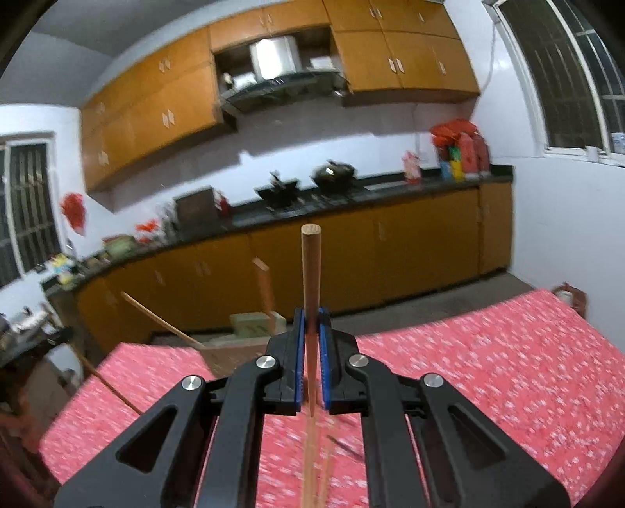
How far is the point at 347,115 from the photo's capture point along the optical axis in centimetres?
171.7

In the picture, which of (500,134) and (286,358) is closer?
(286,358)

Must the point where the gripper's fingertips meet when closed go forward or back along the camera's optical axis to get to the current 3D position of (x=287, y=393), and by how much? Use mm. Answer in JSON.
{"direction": "back", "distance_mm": 62}

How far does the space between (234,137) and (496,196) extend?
2.101m

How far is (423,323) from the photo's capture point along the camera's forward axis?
4.366 ft

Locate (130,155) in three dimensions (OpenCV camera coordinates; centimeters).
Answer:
(-150.2, -81.0, 144.7)

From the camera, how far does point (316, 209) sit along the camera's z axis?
138.8 centimetres

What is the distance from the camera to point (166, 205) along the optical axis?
1838mm

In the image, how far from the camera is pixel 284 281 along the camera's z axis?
4.994 ft

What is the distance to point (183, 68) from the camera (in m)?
1.237

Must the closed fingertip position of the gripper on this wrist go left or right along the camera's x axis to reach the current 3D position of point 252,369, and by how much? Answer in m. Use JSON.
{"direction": "left", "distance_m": 0.021}

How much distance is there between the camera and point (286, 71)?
1344 millimetres

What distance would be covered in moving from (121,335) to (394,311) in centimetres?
201.6

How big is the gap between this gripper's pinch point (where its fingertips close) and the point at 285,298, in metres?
1.468

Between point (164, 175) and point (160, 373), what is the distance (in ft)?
6.684

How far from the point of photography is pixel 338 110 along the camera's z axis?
1708 mm

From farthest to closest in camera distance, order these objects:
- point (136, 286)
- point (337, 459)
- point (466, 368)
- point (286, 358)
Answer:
point (136, 286), point (466, 368), point (337, 459), point (286, 358)

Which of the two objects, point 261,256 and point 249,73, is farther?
point 249,73

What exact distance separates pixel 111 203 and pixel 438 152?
10.792 ft

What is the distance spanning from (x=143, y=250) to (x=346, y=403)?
6.347 ft

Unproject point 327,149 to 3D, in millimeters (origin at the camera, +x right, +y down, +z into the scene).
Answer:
(120, -838, 1804)

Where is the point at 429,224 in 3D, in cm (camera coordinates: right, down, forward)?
(74.6, -18.6, 140.0)

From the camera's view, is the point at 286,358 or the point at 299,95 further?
the point at 299,95

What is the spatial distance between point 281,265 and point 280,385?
143.1 cm

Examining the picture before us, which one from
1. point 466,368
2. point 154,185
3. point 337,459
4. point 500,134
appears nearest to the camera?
point 337,459

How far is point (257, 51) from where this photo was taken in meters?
1.277

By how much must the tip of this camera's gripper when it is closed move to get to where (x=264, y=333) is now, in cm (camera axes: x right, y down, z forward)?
(-7.3, 8.4, 21.8)
